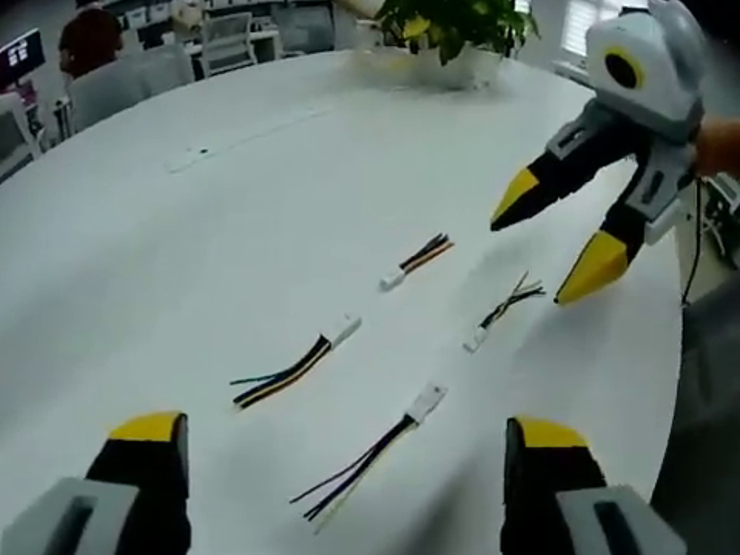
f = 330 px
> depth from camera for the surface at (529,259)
26.1 centimetres
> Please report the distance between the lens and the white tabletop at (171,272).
23.3 centimetres
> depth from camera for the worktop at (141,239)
25.8 centimetres
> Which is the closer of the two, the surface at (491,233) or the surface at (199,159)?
the surface at (491,233)
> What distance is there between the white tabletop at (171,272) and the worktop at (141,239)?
7.2 centimetres
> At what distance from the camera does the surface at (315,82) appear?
65.1 centimetres
